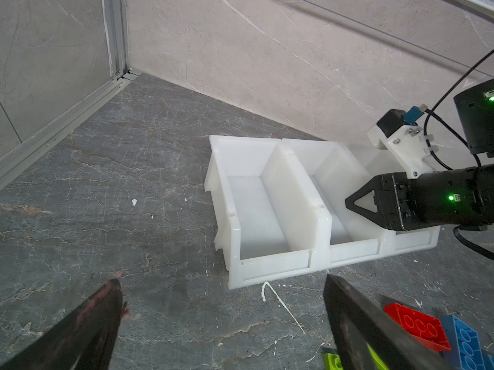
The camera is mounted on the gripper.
[request] How much more forward travel do the fingers need to be level with the blue brick at (462,342)?
Options: 245 mm | 48 mm | 143 mm | 83 mm
[reply] 83 mm
[request] Sideways adjustment for the red brick at (417,327)?
Options: 244 mm right | 244 mm left
[reply] 244 mm right
[request] distance left right from fingers to the blue brick at (462,342)?
Options: 304 mm left | 304 mm right
[reply] 304 mm right
[request] From the tips of the fingers, how far forward along the approach axis is the red brick at (417,327)?
Options: 46 mm | 91 mm
[reply] 91 mm
